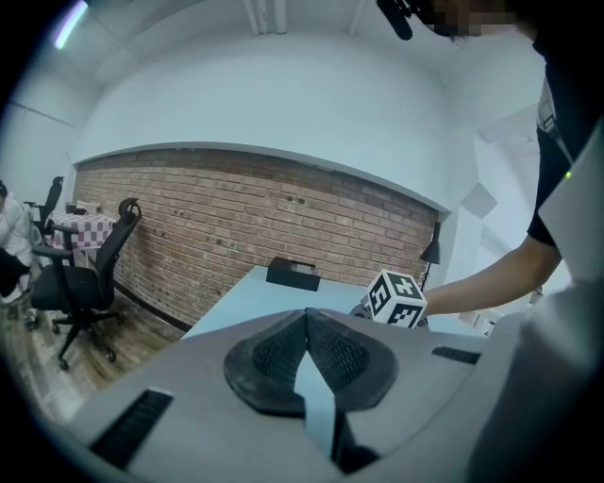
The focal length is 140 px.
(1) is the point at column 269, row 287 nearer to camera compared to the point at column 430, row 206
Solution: yep
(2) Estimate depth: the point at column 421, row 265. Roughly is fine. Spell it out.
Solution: ninety centimetres
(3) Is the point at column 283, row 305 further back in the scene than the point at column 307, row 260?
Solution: nope
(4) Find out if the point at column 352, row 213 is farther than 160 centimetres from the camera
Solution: nope
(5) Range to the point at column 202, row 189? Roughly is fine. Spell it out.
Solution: eighty-one centimetres
